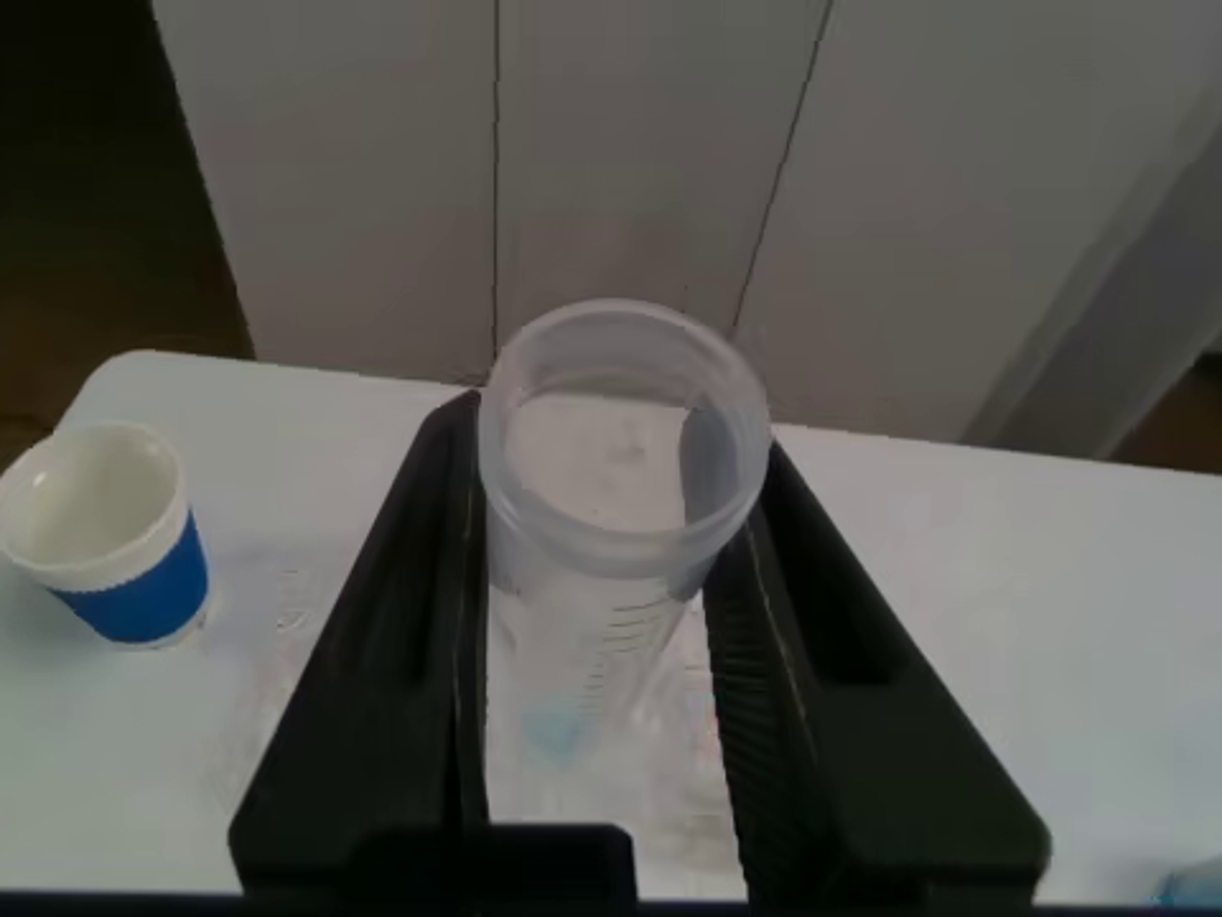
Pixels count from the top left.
[request] How far is the blue-and-white paper cup from where the picture was taken?
[reply] 340 millimeters
[request] How long is the blue-and-white paper cup at its longest point?
[reply] 103 millimeters
[request] Estimate the blue-and-white paper cup's real width, not how big it looks in the image.
[reply] 73 millimeters
